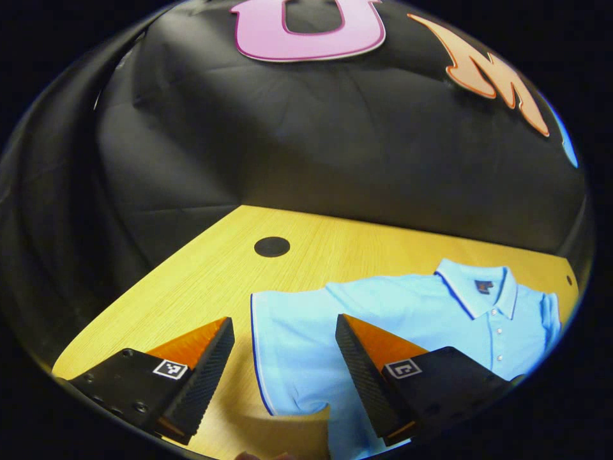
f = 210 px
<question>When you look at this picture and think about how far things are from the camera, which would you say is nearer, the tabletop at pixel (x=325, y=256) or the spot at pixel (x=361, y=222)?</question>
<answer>tabletop at pixel (x=325, y=256)</answer>
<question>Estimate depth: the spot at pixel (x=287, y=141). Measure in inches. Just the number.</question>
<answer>11.7</answer>
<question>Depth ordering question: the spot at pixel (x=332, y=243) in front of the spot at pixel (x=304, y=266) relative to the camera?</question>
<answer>no</answer>
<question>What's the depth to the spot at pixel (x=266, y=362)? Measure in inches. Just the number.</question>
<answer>5.1</answer>
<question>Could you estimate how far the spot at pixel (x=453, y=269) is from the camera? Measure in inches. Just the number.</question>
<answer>8.7</answer>
